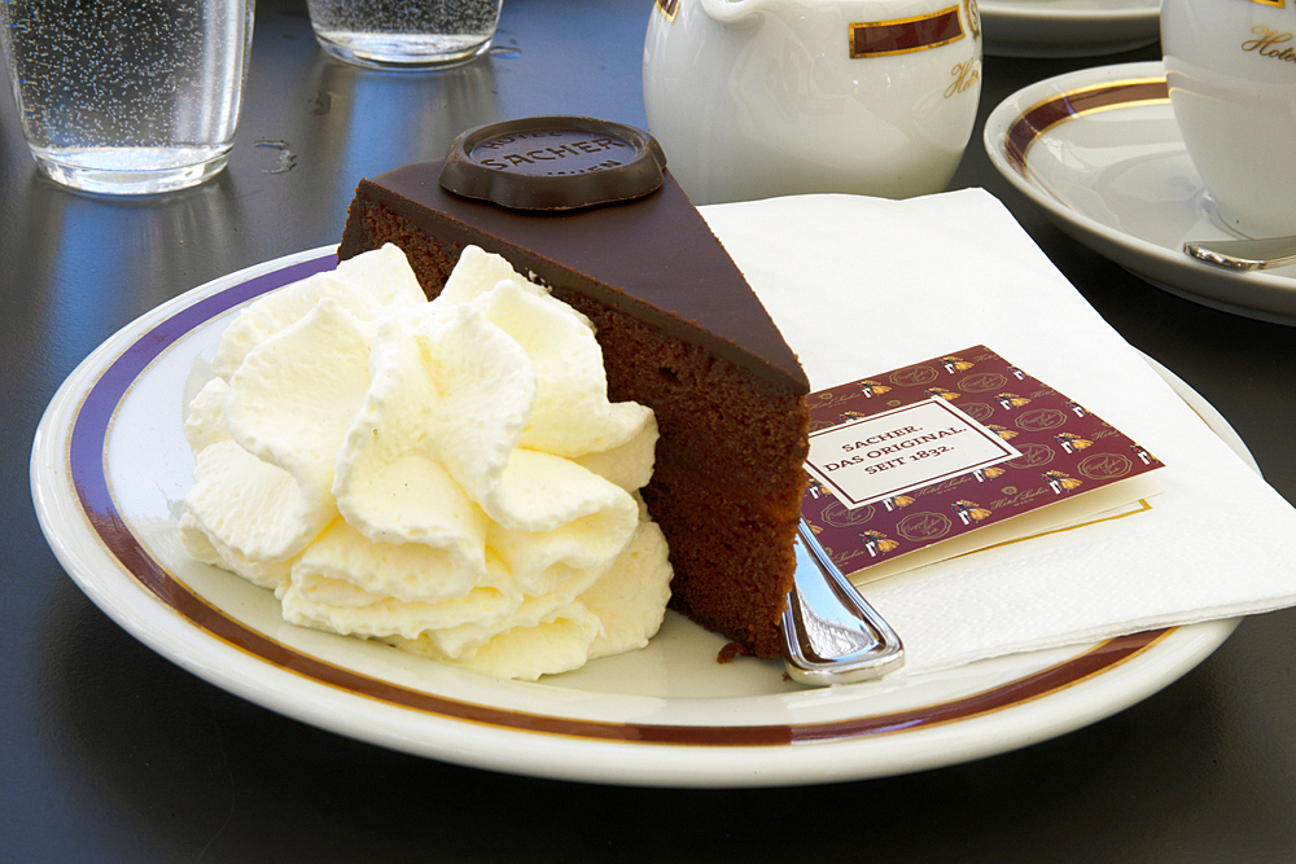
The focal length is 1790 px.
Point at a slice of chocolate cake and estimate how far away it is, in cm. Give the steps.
Location: (642, 328)
Opposite edges: (482, 130), (793, 565)
Size in the image = sqrt((793 - 482)**2 + (565 - 130)**2) = 535 px
True size ~ 9.1 cm
Depth = focal length * true size / size in the image = 1790 * 9.1 / 535 = 30.4 cm
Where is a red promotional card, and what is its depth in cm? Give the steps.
Location: (959, 463)
Opposite edges: (809, 473), (1151, 455)
Size in the image = sqrt((1151 - 809)**2 + (473 - 455)**2) = 342 px
True size ~ 6.0 cm
Depth = focal length * true size / size in the image = 1790 * 6.0 / 342 = 31.4 cm
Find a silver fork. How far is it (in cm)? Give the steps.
Location: (832, 625)
Opposite edges: (797, 530), (861, 680)
Size in the image = sqrt((861 - 797)**2 + (680 - 530)**2) = 163 px
True size ~ 2.5 cm
Depth = focal length * true size / size in the image = 1790 * 2.5 / 163 = 27.5 cm
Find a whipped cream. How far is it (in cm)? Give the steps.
Location: (429, 466)
Opposite edges: (211, 362), (666, 579)
Size in the image = sqrt((666 - 211)**2 + (579 - 362)**2) = 504 px
True size ~ 7.8 cm
Depth = focal length * true size / size in the image = 1790 * 7.8 / 504 = 27.7 cm
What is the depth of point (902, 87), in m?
0.399
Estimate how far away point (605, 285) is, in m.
0.302
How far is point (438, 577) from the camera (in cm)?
26.8
